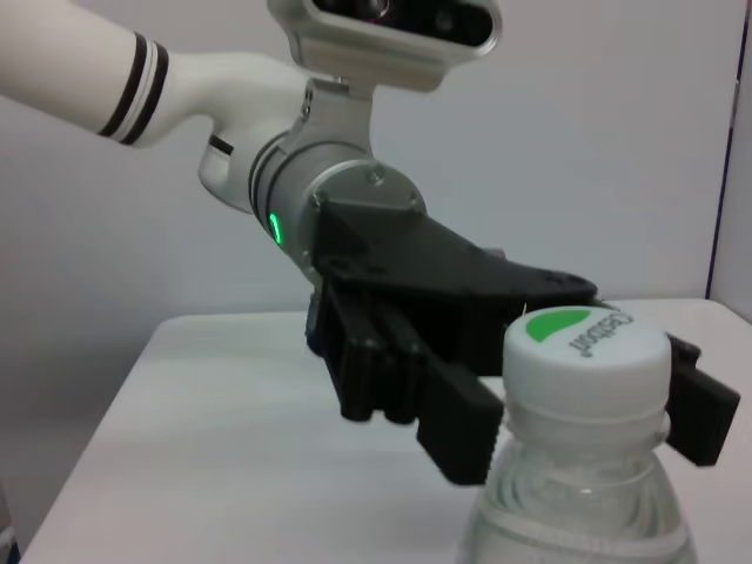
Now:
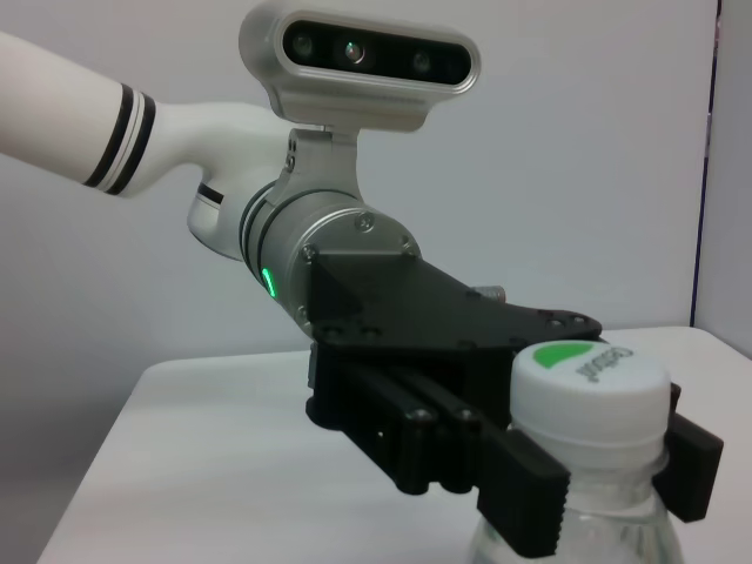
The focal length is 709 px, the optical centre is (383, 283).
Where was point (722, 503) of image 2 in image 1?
[725, 476]
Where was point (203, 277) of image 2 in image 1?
[216, 233]
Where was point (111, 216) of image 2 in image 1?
[125, 168]
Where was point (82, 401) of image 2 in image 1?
[94, 351]
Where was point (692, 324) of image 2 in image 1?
[708, 297]
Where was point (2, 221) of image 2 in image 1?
[17, 169]
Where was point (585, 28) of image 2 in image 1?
out of view
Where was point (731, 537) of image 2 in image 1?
[733, 510]
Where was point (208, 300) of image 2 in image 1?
[220, 256]
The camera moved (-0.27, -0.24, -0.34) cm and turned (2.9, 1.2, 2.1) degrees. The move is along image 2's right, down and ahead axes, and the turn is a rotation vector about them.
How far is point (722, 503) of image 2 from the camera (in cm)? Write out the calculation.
Same point in image 1: (725, 476)
Lens distortion: small
Corrected for the turn = (725, 476) rotated by (-2.9, -1.2, -2.1) degrees = (719, 500)
Shift in x = 719 - 722 = -3 px, too small to triangulate
Estimated depth ≈ 48.0 cm
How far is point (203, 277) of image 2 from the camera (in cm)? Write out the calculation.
Same point in image 1: (216, 233)
Lens distortion: small
Corrected for the turn = (216, 233) rotated by (-2.9, -1.2, -2.1) degrees = (200, 275)
Shift in x = 200 - 203 = -3 px, too small to triangulate
Estimated depth ≈ 73.4 cm
